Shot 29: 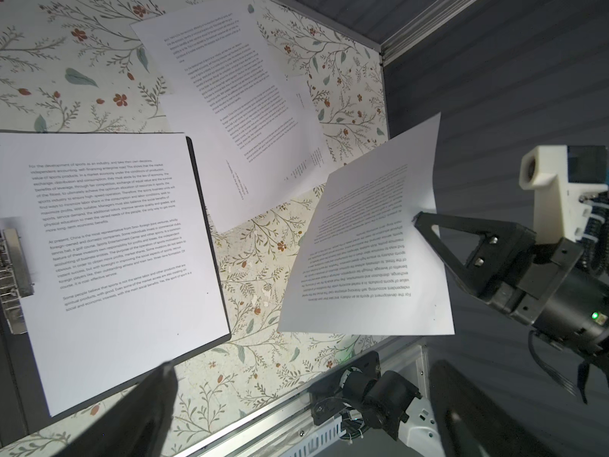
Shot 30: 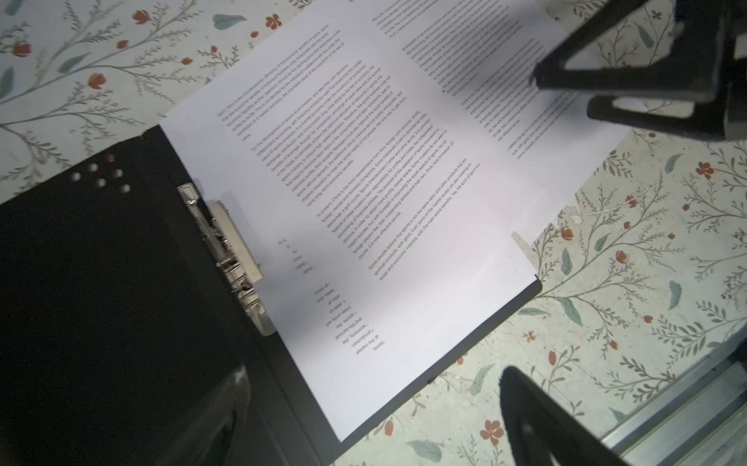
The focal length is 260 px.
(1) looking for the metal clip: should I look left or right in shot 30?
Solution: left
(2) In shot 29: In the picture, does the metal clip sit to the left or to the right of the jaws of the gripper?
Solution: left
